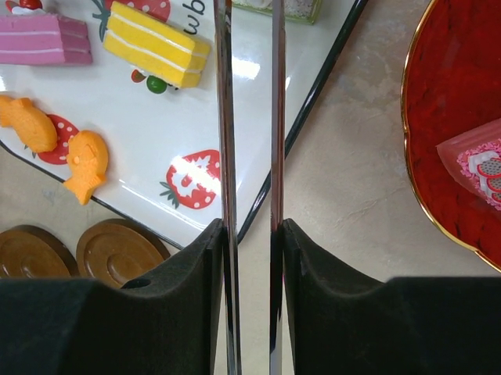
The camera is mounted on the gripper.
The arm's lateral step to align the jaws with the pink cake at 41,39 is 16 cm to the left.
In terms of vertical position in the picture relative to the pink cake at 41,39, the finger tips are further down.
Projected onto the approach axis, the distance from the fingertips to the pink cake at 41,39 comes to 14 cm.
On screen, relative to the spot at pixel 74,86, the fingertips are lower.
